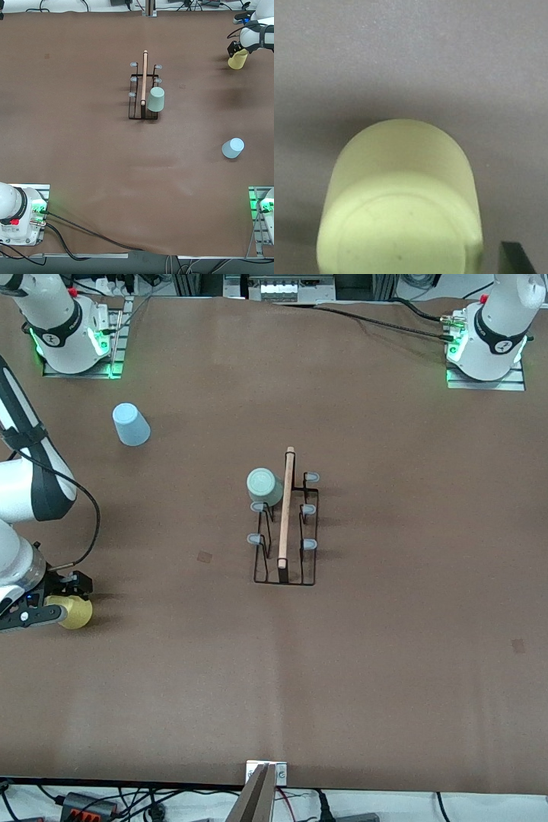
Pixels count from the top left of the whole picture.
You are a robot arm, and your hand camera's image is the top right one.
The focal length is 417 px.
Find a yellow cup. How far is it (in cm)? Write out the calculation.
Location: (400, 240)
Edges: (322, 210), (482, 243)
Size in the image = √((482 - 322)² + (243 - 210)²) = 163 px
Physical size ≈ 5.6 cm
Depth = focal length × physical size / size in the image = 417 × 5.6 / 163 = 14.3 cm
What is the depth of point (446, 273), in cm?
13.6
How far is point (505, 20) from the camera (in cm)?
21.4
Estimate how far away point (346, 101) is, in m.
0.22
